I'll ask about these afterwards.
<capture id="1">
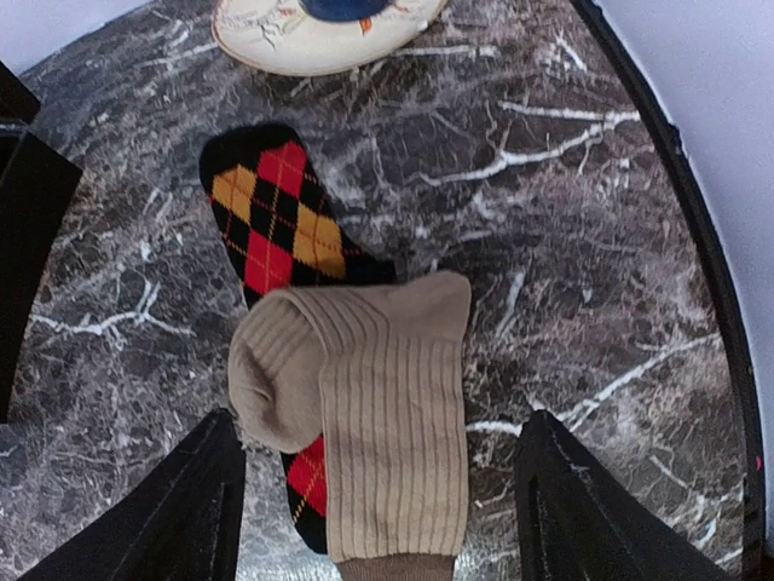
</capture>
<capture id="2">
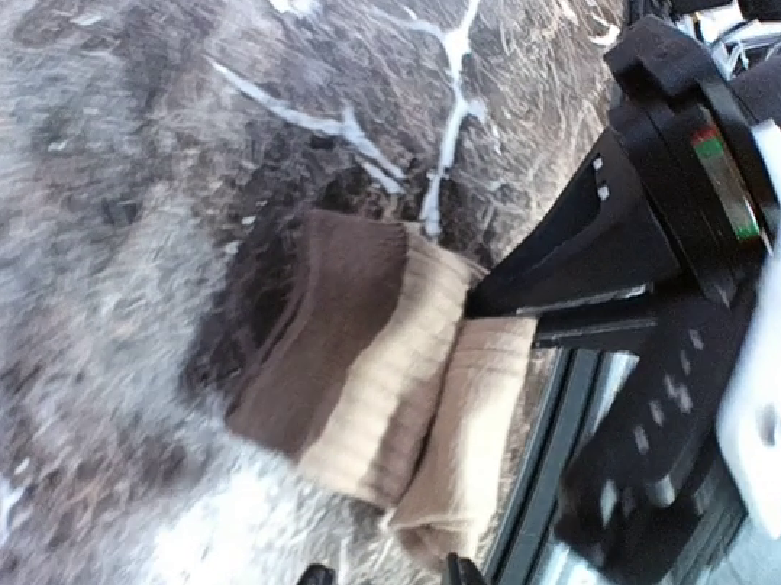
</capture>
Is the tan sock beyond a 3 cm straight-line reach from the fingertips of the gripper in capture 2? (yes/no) yes
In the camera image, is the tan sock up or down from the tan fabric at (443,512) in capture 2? up
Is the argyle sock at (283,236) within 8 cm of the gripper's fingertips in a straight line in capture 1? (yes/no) no
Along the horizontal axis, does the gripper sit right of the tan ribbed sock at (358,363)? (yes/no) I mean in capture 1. yes
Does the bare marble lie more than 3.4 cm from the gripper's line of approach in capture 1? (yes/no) yes
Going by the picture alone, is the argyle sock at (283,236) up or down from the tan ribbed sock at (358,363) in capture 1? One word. up
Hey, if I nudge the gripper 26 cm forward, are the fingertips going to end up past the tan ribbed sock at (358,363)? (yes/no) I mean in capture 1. yes
